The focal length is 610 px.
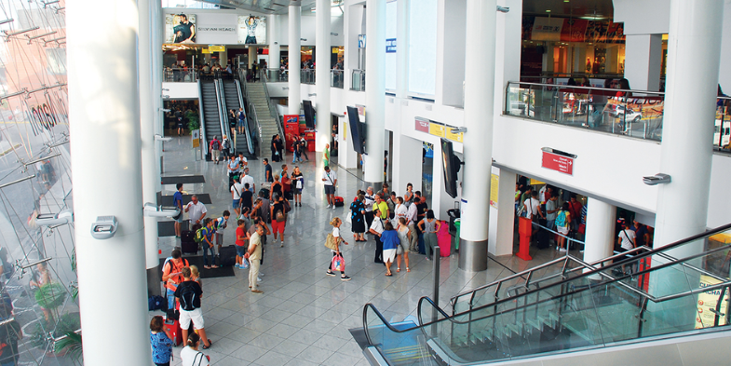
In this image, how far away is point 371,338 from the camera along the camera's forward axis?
8.13 m

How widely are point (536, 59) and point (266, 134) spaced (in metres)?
12.7

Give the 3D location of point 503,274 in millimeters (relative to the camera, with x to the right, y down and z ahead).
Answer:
(2681, 1775, 11791)

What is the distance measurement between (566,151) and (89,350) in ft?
26.6

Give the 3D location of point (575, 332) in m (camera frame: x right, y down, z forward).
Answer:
(1.99, 1.42, 5.75)

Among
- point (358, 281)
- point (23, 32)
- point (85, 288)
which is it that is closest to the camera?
point (85, 288)

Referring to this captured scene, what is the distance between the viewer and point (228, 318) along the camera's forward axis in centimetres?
947

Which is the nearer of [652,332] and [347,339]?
[652,332]

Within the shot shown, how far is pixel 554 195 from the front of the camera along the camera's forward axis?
1527cm

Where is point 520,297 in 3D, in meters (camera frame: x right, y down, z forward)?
(1.72, 1.28, 6.76)

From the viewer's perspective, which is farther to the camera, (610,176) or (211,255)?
(211,255)

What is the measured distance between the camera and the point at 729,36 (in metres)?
9.92

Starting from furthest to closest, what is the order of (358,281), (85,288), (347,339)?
1. (358,281)
2. (347,339)
3. (85,288)

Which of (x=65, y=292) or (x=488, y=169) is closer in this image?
(x=65, y=292)

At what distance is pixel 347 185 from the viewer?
20.3 metres

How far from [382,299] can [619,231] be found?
5.71 metres

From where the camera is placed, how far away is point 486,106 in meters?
11.5

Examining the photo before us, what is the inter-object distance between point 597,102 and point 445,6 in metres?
5.60

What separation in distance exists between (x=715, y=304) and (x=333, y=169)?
62.9ft

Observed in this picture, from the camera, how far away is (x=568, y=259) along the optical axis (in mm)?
8422

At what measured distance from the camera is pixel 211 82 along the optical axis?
3246 cm

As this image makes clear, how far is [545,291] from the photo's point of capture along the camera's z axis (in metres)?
6.85

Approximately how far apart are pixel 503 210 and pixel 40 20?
9.14 m
